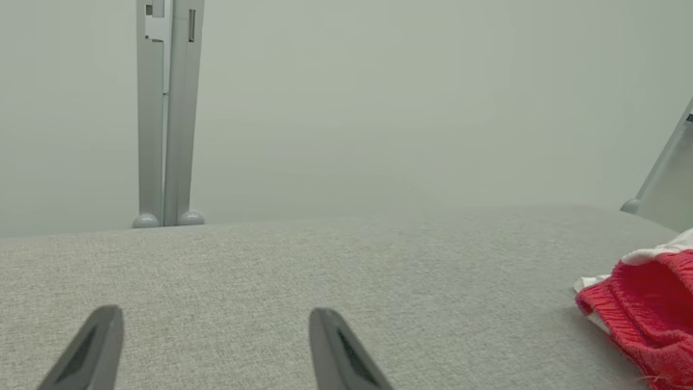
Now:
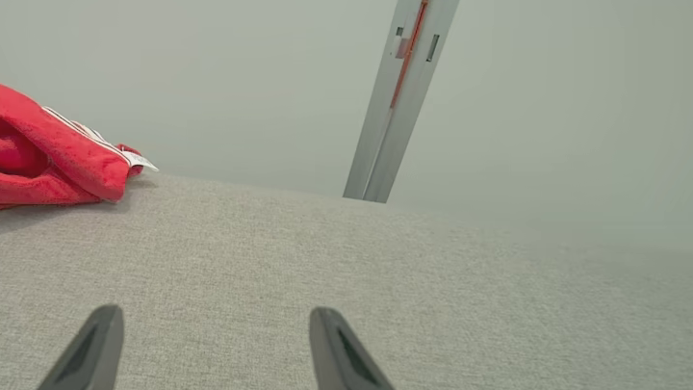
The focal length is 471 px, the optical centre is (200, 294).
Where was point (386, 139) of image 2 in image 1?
[169, 134]
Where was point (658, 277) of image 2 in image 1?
[471, 263]
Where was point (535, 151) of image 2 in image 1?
[325, 123]
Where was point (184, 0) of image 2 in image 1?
out of view
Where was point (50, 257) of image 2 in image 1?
out of view
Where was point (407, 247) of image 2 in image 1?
[177, 308]
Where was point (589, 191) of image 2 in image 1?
[383, 153]
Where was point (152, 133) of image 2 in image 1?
out of view
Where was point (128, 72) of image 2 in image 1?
out of view
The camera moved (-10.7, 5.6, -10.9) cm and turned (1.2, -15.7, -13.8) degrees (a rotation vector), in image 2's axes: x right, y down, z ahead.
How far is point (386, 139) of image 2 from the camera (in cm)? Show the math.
In image 1: (169, 134)
Lens distortion: small
Corrected for the turn = (169, 134) rotated by (-1.2, 15.7, 13.8) degrees = (337, 153)
Disparity in x = 337 - 386 = -49 px
Pixels from centre = 337 - 200 = 137 px
Depth = (focal length × move right - pixels from centre × move ahead) / disparity = (471 × (-10.7) - 137 × (-10.9)) / (-49) = (-5039.7 - (-1493.3)) / (-49) = -3546.4 / (-49) = 72.4 cm
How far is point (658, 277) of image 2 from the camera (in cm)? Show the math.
In image 1: (471, 263)
Lens distortion: too large to triangulate
Depth ≈ 38.7 cm
